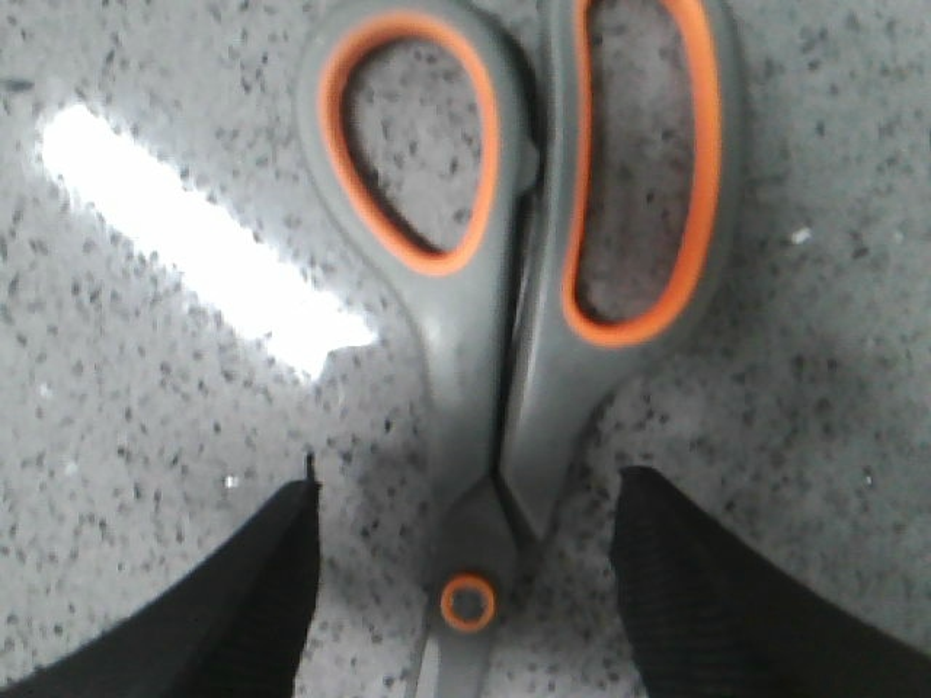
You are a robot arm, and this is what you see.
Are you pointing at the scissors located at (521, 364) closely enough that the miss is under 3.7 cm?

yes

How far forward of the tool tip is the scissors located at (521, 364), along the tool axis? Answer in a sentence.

Counting only the direction the gripper points, the scissors located at (521, 364) is ahead of the jaw tips by 21 mm.

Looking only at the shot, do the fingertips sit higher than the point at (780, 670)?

Yes.

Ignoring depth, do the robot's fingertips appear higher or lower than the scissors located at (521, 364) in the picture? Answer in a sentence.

In the picture, the robot's fingertips appear lower than the scissors located at (521, 364).

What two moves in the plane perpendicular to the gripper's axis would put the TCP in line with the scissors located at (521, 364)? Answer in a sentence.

The sideways and vertical offset from the gripper's axis to the scissors located at (521, 364) is 9 mm right and 20 mm up.

